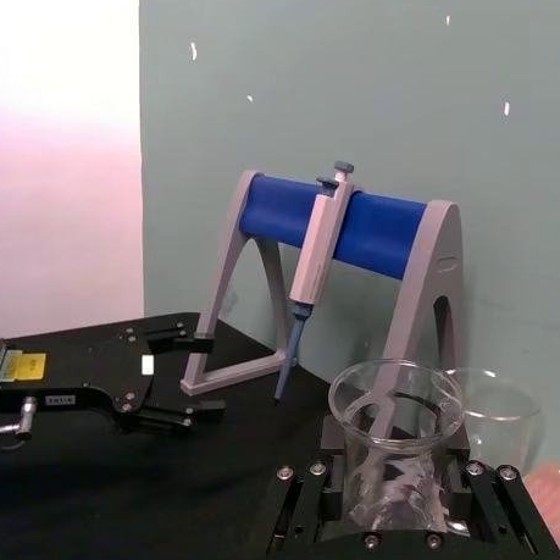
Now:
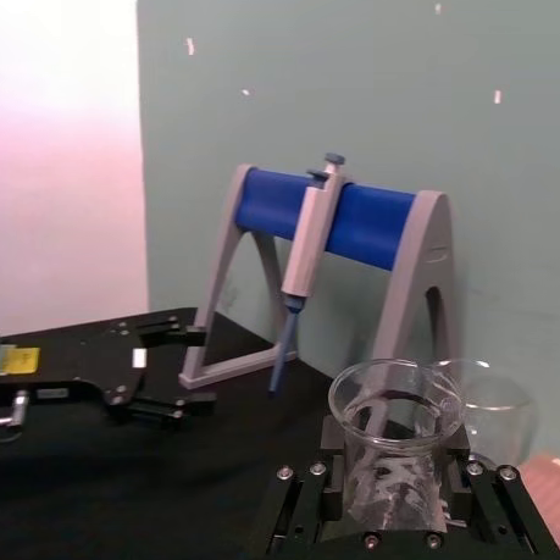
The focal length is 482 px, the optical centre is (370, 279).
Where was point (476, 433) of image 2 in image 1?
[481, 443]
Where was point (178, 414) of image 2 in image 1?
[188, 422]
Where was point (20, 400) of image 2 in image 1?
[27, 407]
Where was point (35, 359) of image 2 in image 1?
[43, 365]
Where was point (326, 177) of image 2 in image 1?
[336, 185]
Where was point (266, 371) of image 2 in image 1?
[269, 378]
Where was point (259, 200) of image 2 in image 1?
[265, 207]
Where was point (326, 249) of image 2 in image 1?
[334, 257]
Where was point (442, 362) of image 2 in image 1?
[448, 371]
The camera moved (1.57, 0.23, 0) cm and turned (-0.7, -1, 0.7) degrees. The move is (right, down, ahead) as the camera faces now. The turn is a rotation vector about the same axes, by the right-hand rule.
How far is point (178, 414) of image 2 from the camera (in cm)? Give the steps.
Same point in image 1: (188, 422)
Lens distortion: small
With the camera's turn undone = (188, 422) rotated by (0.7, 1, -0.7) degrees = (200, 417)
Shift in x = 200 − 178 = 22 px
Pixels from centre = 200 − 370 = -170 px
Depth = (focal length × move right − pixels from centre × move ahead) ÷ shift = (482 × 1.57 − (-170) × 0) ÷ 22 = (756.74 − 0) ÷ 22 = 756.74 ÷ 22 = 34.4 cm
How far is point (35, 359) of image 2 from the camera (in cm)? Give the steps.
Same point in image 1: (43, 365)
Lens distortion: small
With the camera's turn undone = (43, 365) rotated by (0.7, 1, -0.7) degrees = (57, 362)
Shift in x = 57 − 35 = 22 px
Pixels from centre = 57 − 370 = -313 px
Depth = (focal length × move right − pixels from centre × move ahead) ÷ shift = (482 × 1.57 − (-313) × 0) ÷ 22 = (756.74 − 0) ÷ 22 = 756.74 ÷ 22 = 34.4 cm
